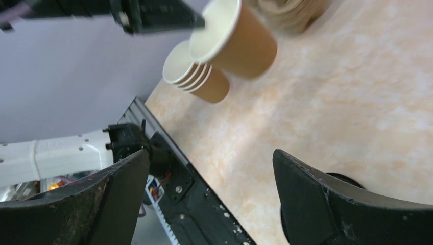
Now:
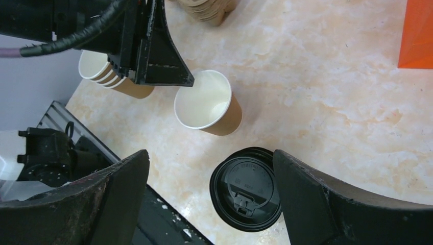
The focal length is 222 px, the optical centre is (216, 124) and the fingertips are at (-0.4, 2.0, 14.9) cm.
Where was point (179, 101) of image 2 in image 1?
[251, 110]
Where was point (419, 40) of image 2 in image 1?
out of view
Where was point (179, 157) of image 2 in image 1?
[246, 168]
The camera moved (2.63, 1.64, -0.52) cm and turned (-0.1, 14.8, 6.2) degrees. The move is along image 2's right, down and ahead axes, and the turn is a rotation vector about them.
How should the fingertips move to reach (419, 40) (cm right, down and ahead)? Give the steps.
Same point in image 1: out of view, so can't triangulate
Depth by eye ≈ 23.9 cm
Right of the camera ≈ 22.2 cm
Down from the camera ≈ -9.2 cm
Offset = (right, down, depth) - fingertips = (22.2, -9.2, 23.9) - (-0.4, 2.0, 14.9) = (22.6, -11.2, 9.0) cm
Between the fingers? no
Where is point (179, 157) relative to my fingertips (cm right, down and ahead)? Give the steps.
Same point in image 1: (246, 168)
Lens distortion: small
With the camera's turn undone = (246, 168) rotated by (0.1, -14.8, -6.2) degrees = (193, 167)
Parallax in x = 193 - 179 = 14 px
Pixels from centre = 193 - 216 = -23 px
Depth = (focal length × move right - pixels from centre × move ahead) / parallax = (222 × 2.63 - (-23) × (-0.52)) / 14 = (583.86 - 11.96) / 14 = 571.9 / 14 = 40.9 cm
Right of the camera = (x - centre x) × depth / focal length = (179 - 216) × 40.9 / 222 = -6.8 cm
Down from the camera = (y - centre y) × depth / focal length = (157 - 124) × 40.9 / 222 = 6.1 cm
Offset = (right, down, depth) - fingertips = (-6.8, 6.1, 40.9) - (-0.4, 2.0, 14.9) = (-6.4, 4.1, 26.0) cm
Between the fingers? no
